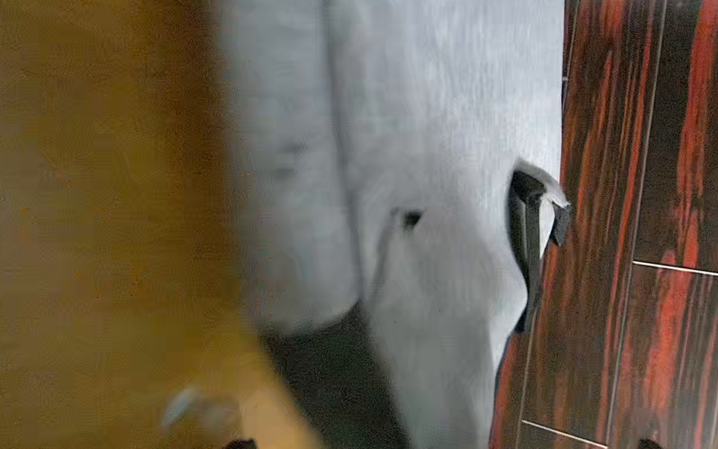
In this picture, how far from the camera is the surface at (589, 50)? Give it in centimeters. A rough figure will do. Use a full sentence.
=> In camera coordinates, the surface at (589, 50) has a depth of 49cm.
Distance between the surface at (634, 104) and the surface at (632, 178) please
Give it in centimeters. A rough figure will do. Use a full sentence.
=> The surface at (634, 104) and the surface at (632, 178) are 9cm apart.
Give me the range from the camera to the surface at (675, 164). Give it in centimeters. A rough figure will do. Use a full sentence.
=> The camera sees the surface at (675, 164) at a depth of 42cm.
From the camera, how far is the surface at (653, 349)? Give it in centimeters. A rough figure will do. Use a full sentence.
=> Along the camera's viewing axis, the surface at (653, 349) is 41cm out.
